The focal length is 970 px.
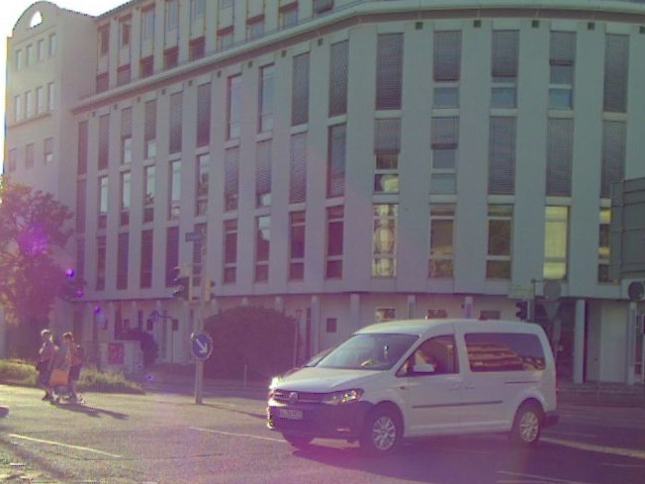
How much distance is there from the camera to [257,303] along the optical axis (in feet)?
149

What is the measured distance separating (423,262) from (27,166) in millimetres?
30730

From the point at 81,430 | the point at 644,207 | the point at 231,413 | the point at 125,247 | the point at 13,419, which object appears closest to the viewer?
the point at 81,430

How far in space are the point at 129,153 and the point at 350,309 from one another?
1938 cm

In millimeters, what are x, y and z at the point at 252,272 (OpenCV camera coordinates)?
(-3546, 1448, 49064)

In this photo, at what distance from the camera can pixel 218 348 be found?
1762 inches

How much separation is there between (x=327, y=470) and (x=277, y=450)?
71.1 inches

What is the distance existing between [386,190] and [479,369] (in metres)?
30.5

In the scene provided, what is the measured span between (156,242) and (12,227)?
28.4 feet

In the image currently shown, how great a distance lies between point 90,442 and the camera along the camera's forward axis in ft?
39.2

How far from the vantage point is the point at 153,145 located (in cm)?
5540

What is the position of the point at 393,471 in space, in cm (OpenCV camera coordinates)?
(72, 232, 1045)

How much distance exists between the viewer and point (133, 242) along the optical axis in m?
56.0

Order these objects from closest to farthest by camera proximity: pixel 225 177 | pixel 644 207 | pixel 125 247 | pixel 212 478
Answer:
pixel 212 478
pixel 644 207
pixel 225 177
pixel 125 247

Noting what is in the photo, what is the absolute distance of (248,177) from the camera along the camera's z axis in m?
49.7

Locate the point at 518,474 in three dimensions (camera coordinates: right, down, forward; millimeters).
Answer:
(2012, 2358, 10657)

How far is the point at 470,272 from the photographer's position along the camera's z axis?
146 ft

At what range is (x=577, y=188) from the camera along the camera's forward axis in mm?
45515

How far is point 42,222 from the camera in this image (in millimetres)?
56245

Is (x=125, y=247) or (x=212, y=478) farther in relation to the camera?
(x=125, y=247)

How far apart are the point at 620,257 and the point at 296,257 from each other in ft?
60.5

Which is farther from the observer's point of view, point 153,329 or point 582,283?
point 153,329

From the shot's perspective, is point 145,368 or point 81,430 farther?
point 145,368
